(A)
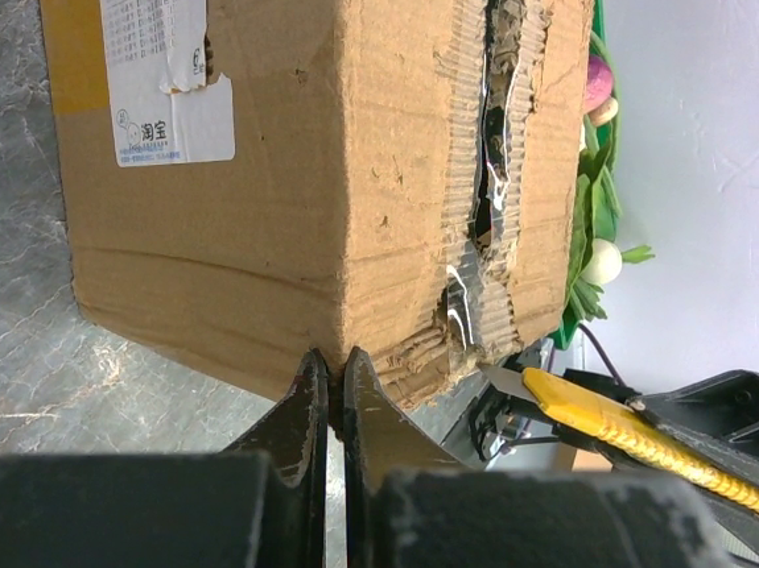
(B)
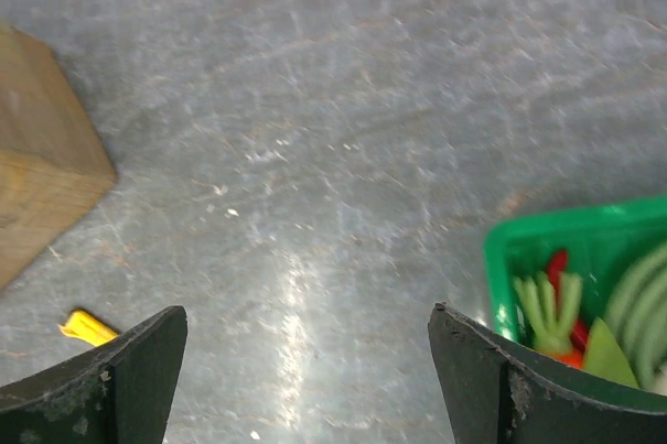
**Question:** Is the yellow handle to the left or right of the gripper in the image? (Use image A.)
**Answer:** right

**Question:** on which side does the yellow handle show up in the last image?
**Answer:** left

